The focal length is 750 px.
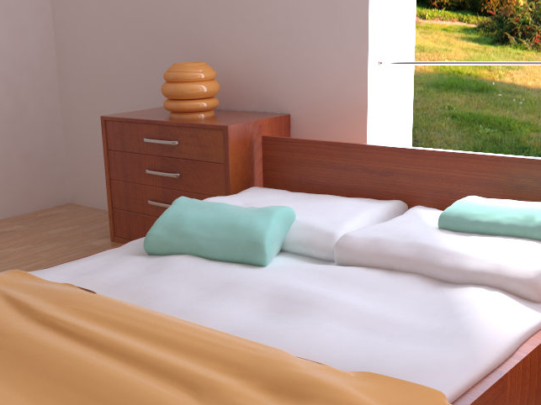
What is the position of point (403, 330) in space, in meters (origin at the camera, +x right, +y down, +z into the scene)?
(0.31, 0.30, 1.77)

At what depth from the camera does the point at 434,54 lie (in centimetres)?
492

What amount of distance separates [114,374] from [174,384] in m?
0.13

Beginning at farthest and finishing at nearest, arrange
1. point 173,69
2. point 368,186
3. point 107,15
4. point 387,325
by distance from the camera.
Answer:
point 107,15 > point 173,69 > point 368,186 > point 387,325

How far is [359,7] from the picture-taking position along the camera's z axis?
3.01 m

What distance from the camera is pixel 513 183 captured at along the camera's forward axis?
2494 mm

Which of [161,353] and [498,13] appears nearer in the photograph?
[161,353]

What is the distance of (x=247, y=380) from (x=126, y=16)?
2.83 meters

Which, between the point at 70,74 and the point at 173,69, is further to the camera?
the point at 70,74

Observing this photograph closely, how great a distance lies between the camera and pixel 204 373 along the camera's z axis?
146 centimetres

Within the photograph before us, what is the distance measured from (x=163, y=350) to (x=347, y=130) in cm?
177

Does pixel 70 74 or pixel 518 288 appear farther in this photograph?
pixel 70 74

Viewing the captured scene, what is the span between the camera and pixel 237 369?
1486 millimetres

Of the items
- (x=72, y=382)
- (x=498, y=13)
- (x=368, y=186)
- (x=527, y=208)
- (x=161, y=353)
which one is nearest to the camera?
(x=72, y=382)

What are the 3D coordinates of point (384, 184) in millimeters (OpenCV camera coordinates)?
(419, -65, 2794)

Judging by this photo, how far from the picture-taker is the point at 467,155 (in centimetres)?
257

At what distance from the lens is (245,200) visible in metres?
2.72

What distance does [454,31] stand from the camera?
191 inches

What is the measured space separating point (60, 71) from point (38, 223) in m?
0.92

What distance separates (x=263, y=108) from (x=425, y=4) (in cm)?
196

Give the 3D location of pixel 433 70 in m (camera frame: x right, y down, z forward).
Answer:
(1.04, -0.85, 4.95)

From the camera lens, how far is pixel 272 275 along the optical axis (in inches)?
83.3

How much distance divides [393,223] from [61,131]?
2.67 meters
